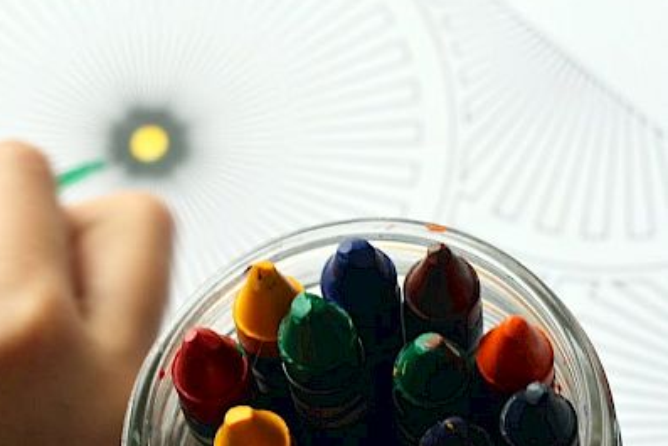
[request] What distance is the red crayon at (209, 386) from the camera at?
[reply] Approximately 9 inches.
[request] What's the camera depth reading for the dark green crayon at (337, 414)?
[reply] Approximately 10 inches.
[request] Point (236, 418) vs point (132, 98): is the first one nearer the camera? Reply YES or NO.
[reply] YES.
